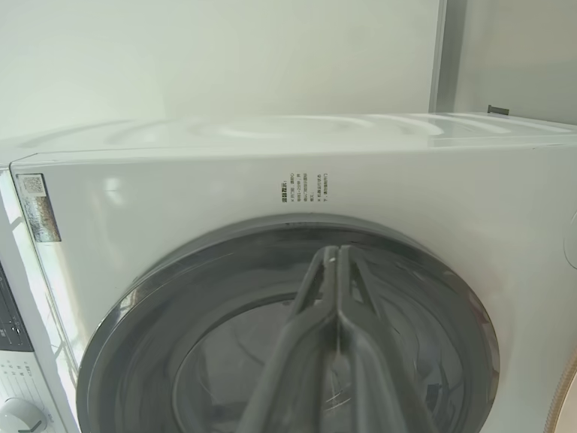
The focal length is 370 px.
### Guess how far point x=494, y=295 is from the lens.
41.7 centimeters

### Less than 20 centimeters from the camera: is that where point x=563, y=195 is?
no

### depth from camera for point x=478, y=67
85.4 centimeters

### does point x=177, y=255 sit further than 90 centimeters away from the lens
no

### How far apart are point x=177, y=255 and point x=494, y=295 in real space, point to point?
36.6 centimeters

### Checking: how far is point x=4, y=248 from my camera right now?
45.3 centimeters

